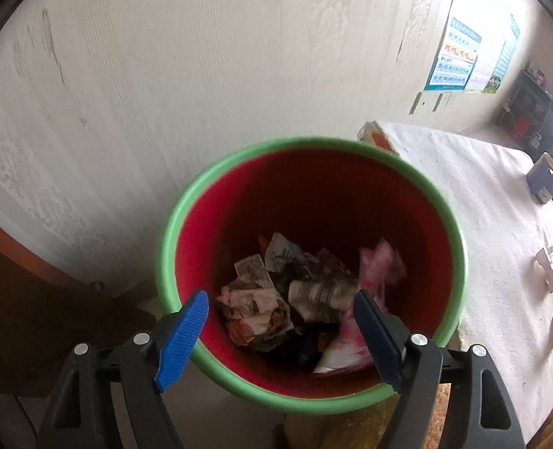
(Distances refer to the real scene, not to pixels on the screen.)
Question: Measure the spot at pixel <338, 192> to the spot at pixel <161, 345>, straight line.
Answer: 0.230 m.

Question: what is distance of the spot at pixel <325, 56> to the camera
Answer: 0.308 m.

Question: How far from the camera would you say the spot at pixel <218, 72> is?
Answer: 0.258 m.

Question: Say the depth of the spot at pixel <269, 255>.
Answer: 0.301 m.

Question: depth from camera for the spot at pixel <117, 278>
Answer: 0.451 m.

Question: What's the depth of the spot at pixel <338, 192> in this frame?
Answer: 0.252 m.

